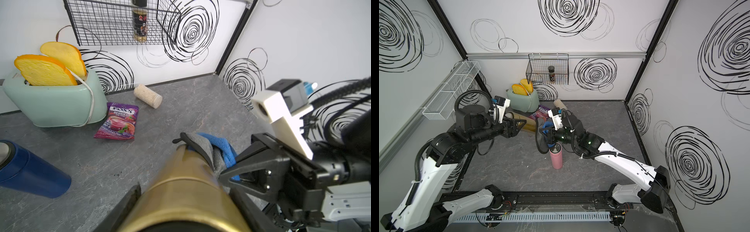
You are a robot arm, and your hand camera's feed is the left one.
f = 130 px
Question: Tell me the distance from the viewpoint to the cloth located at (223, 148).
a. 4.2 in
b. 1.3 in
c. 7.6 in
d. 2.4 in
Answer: c

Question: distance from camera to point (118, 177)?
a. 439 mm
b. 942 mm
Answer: a

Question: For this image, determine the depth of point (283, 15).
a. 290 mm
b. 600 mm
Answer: b

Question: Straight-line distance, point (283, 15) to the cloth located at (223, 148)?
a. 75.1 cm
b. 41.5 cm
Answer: a

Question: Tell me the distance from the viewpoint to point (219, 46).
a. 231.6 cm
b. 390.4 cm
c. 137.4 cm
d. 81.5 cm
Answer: d

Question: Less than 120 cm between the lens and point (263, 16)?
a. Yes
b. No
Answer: a

